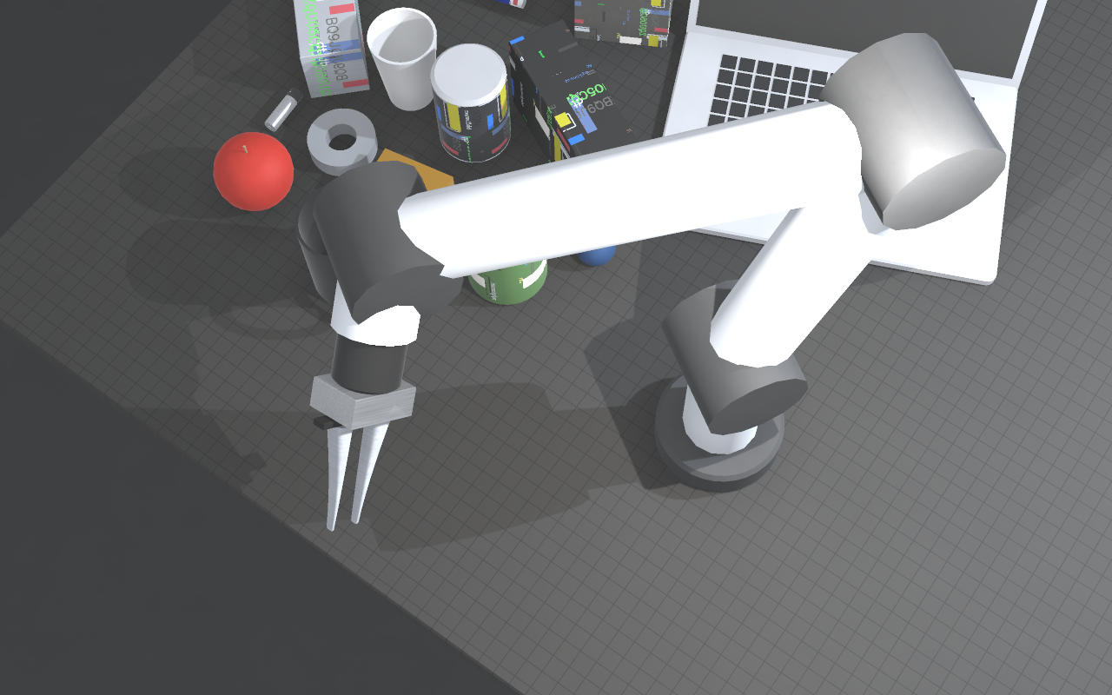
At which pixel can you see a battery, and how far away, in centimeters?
(283, 109), 157.0 centimeters

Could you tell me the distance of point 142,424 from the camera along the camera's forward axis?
1.445 meters

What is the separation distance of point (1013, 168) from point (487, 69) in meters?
0.543

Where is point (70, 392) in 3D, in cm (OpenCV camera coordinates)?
(-77.5, 7.1, 242.1)

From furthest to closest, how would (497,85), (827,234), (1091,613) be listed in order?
(497,85), (1091,613), (827,234)

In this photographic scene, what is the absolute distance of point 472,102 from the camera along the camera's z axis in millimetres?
1457

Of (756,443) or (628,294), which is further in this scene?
(628,294)

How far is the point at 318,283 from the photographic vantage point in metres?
1.462

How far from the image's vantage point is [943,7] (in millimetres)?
1525

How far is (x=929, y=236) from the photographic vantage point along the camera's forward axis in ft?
4.910

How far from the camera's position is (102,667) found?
2234 mm

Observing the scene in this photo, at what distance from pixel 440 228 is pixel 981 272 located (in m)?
0.613

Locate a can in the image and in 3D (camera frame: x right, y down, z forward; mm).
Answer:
[472,102], at (-81, -236, 1457)

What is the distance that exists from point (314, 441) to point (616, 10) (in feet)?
1.776

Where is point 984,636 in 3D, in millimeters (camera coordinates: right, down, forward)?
(379, 255, 1341)

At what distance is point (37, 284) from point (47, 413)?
96.3cm

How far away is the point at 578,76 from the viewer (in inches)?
57.95

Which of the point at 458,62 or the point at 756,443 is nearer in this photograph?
the point at 756,443

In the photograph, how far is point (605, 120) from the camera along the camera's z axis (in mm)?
1450
